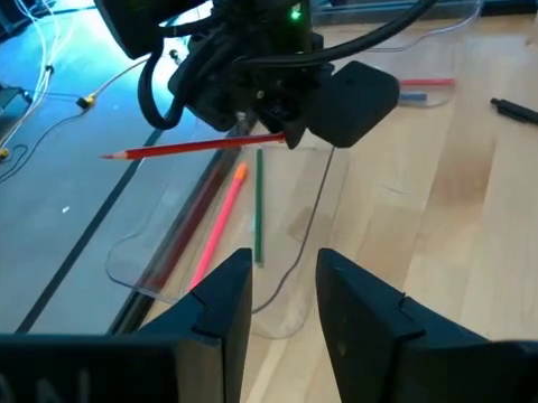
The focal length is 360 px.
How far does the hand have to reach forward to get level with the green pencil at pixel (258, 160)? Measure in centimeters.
approx. 36.3 centimeters
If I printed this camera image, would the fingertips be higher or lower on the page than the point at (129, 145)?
lower
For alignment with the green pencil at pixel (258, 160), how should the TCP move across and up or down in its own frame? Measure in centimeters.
0.5 centimeters left / 5.0 centimeters down
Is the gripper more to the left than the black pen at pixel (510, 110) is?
yes
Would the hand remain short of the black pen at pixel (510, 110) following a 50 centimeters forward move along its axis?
no
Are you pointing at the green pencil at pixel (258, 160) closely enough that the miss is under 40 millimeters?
no
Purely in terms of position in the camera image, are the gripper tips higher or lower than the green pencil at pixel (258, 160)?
lower
